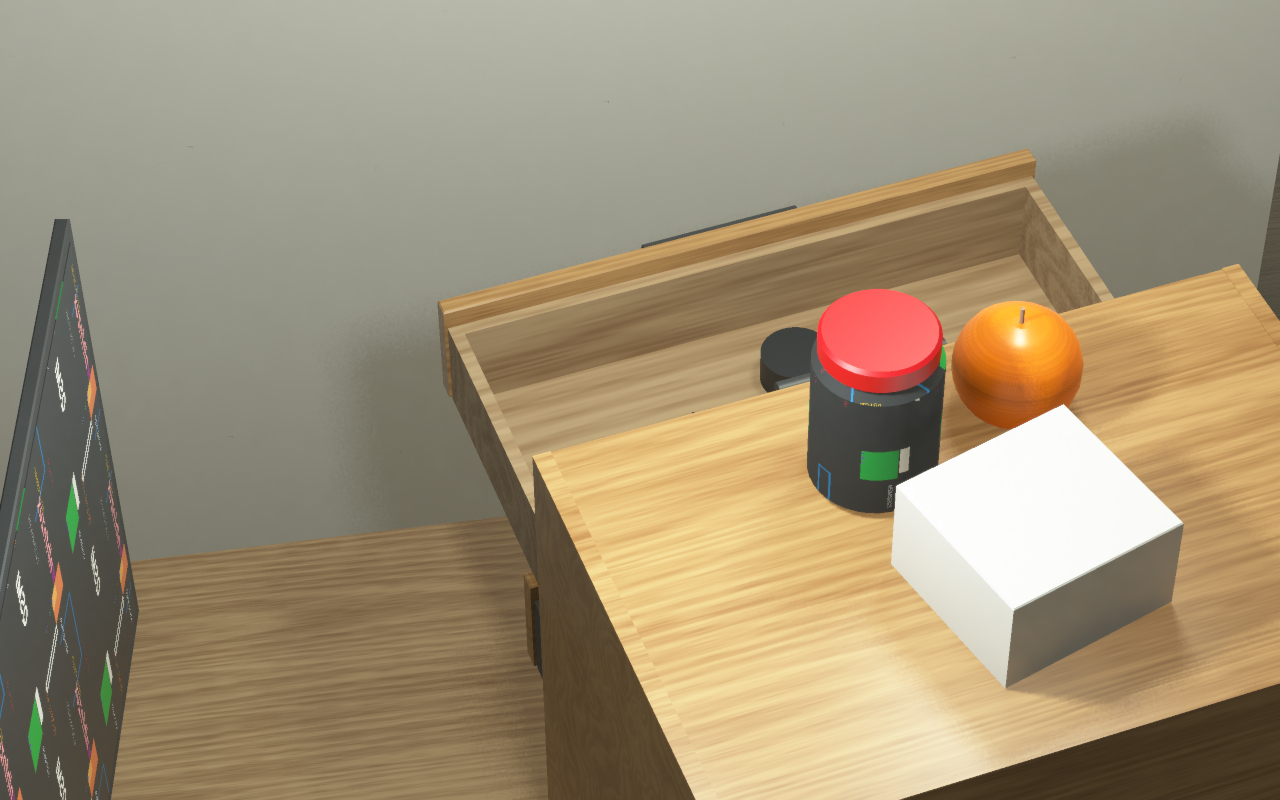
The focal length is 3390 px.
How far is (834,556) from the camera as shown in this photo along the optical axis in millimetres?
1734

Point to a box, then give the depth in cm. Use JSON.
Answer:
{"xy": [1035, 544], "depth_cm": 165.8}

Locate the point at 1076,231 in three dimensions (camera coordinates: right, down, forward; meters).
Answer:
(0.328, -0.127, 2.548)

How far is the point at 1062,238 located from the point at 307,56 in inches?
22.20

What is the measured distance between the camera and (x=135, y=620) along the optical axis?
200.2 centimetres

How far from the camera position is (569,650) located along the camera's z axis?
1.823 meters

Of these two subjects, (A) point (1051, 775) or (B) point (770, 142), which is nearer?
(A) point (1051, 775)

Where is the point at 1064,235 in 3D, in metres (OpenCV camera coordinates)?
(0.258, -0.100, 2.061)

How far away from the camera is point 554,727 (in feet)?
6.301

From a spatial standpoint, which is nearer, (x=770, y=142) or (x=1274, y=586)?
(x=1274, y=586)

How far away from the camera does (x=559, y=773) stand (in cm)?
194.2

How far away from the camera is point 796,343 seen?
2048 mm

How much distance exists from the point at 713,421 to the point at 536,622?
0.238m

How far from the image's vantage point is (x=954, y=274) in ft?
6.957

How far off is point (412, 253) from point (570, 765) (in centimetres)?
64.9

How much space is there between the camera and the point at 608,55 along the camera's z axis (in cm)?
235.5

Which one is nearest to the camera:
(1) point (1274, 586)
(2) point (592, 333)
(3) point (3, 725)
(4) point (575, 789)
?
(3) point (3, 725)

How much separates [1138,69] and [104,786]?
970 millimetres
